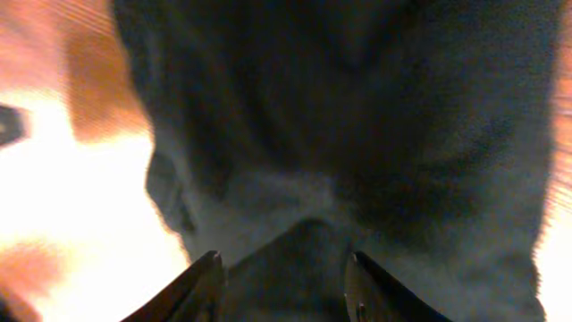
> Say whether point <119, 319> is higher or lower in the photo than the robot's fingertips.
Lower
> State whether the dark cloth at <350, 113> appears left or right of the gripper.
Right
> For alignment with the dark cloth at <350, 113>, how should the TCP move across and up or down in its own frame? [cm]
2.7 cm right; 3.9 cm up
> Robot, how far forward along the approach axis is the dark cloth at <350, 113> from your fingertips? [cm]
4.4 cm
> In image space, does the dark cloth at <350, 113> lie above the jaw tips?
Yes
